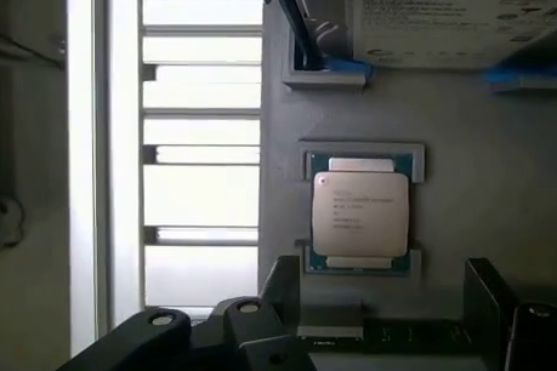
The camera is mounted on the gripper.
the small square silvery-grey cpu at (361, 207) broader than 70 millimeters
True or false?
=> False
